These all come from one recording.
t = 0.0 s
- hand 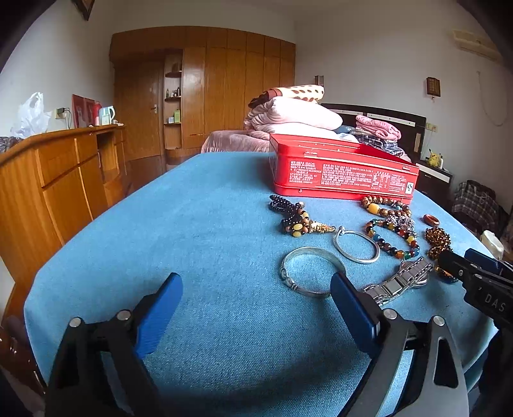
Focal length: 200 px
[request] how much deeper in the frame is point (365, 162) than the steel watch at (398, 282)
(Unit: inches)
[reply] About 4.7 in
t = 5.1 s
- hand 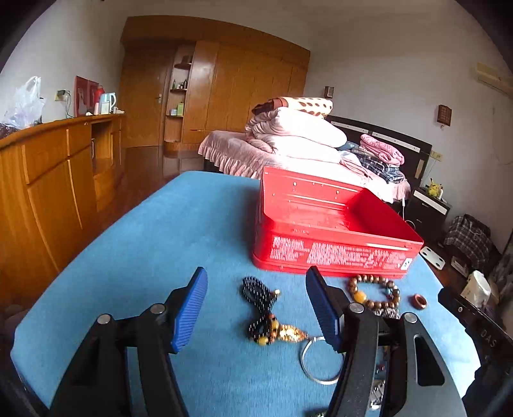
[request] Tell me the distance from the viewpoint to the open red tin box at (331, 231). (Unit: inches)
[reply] About 7.7 in
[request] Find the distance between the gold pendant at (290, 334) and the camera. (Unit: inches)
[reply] About 5.8 in
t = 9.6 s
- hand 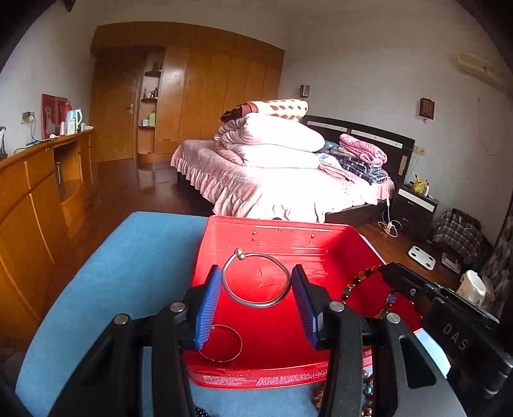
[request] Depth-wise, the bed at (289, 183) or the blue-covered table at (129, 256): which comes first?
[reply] The blue-covered table
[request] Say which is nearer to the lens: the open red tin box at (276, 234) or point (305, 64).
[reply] The open red tin box at (276, 234)
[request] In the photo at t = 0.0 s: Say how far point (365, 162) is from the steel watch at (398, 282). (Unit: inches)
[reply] About 7.0 in
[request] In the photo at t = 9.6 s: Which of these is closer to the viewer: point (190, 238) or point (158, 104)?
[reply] Point (190, 238)
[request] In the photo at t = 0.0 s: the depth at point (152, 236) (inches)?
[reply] About 6.5 in
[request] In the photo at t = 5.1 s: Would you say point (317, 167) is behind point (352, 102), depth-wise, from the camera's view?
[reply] No
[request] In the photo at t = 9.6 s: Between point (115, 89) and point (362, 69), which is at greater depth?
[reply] Point (115, 89)
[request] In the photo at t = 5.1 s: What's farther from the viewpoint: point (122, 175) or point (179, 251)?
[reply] Point (122, 175)
